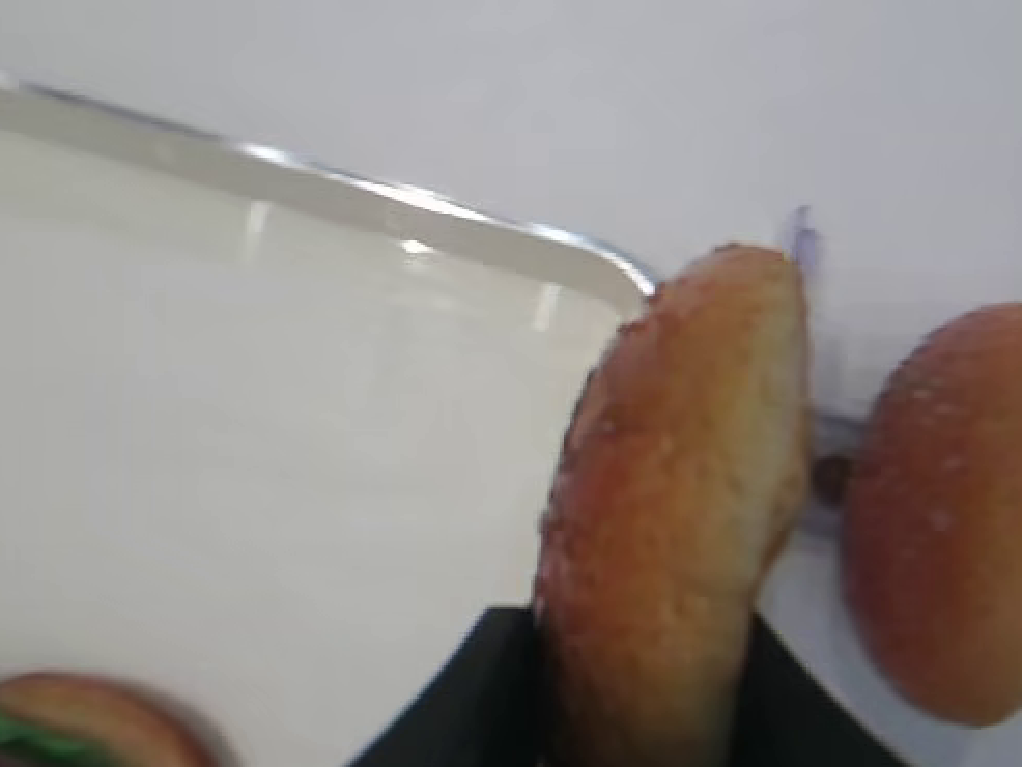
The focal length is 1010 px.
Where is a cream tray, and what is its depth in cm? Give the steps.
Pixel: (266, 415)
Endpoints: (159, 689), (304, 167)
Size in the image = sqrt((304 - 159)^2 + (689 - 167)^2) = 542 px
Physical size ≈ 14.4 cm
Depth = focal length * physical size / size in the image = 1010 * 14.4 / 542 = 26.8 cm
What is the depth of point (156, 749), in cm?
26.1
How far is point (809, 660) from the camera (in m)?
0.276
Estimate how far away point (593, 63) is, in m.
0.267
